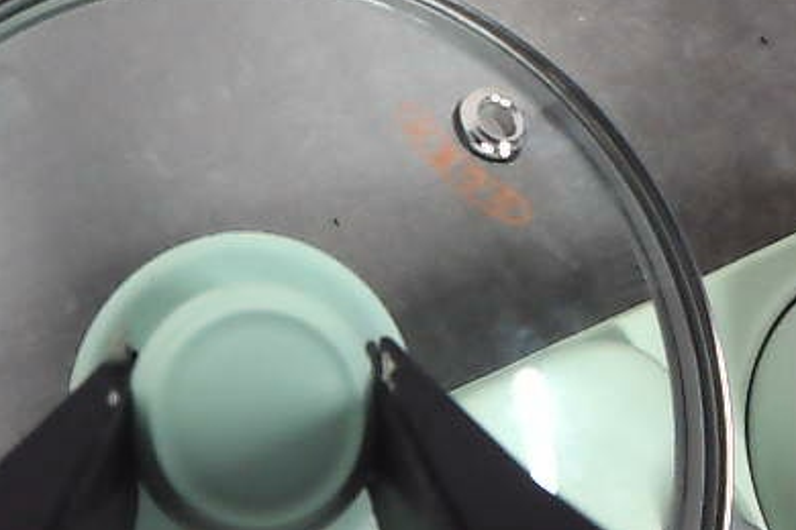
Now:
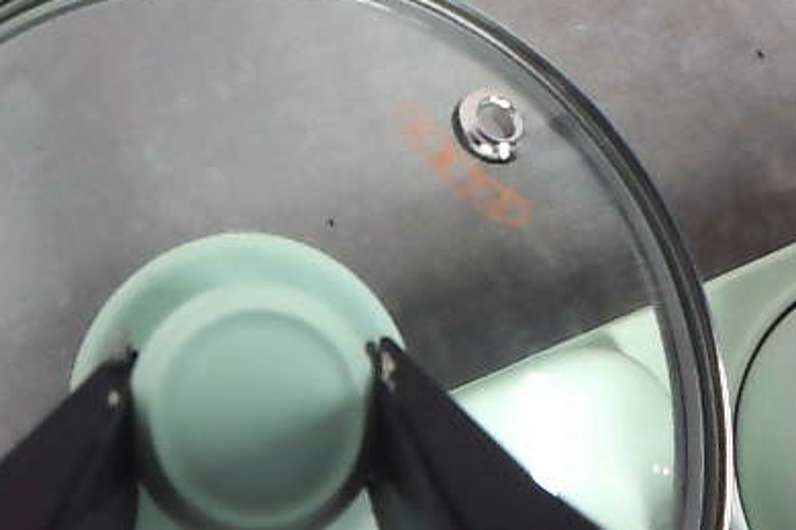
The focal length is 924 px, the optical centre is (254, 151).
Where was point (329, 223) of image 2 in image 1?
[333, 222]
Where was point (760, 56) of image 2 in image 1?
[763, 42]
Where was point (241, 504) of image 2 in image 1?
moved
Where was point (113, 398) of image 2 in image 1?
on the gripper
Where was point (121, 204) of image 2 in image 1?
[125, 210]
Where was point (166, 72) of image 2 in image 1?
[167, 76]
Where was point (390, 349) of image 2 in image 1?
on the gripper
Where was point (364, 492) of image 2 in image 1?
on the gripper
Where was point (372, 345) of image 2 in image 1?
on the gripper
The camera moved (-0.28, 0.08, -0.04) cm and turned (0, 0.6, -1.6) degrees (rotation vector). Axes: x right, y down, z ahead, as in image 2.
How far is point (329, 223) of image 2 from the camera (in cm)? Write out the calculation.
Match in image 1: (333, 222)
Lens distortion: small
Without the rotation = (333, 222) rotated by (0, -0.6, 1.6) degrees = (321, 224)
Shift in x = 321 - 329 = -8 px, too small to triangulate
Estimated depth ~ 41.4 cm
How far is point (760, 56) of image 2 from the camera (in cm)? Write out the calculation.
Match in image 1: (763, 42)
Lens distortion: small
Without the rotation = (763, 42) rotated by (0, -0.6, 1.6) degrees = (753, 57)
Shift in x = 753 - 760 = -7 px, too small to triangulate
Estimated depth ~ 44.5 cm
